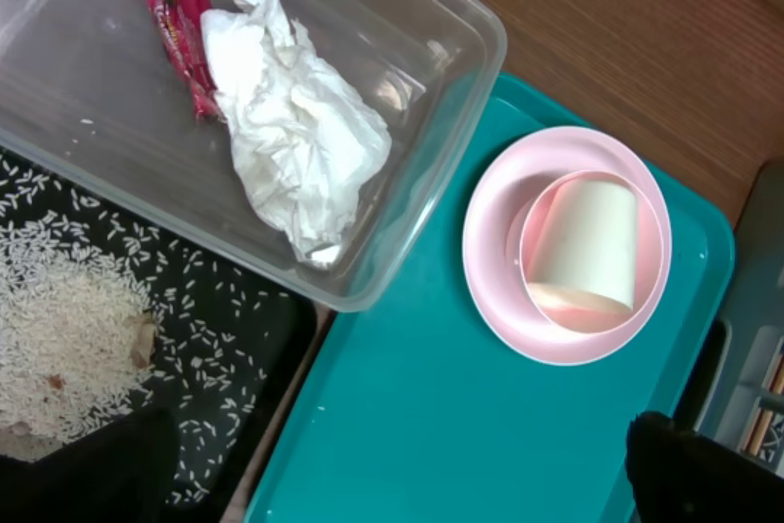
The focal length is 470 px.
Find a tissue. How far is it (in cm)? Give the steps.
Location: (311, 138)
Edge pixels: (202, 28), (356, 209)
Span in pixels = sqrt((356 - 202)^2 + (209 - 28)^2) = 238 px
Physical span ≈ 14.1 cm
Distance from the camera = focal length * physical span / span in pixels = 470 * 14.1 / 238 = 27.8 cm
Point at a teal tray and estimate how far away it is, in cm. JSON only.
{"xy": [443, 430], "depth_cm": 37.1}
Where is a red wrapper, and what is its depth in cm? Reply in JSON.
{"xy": [176, 31], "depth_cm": 27.1}
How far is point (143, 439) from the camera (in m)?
0.083
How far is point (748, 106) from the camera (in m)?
0.438
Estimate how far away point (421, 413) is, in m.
0.366
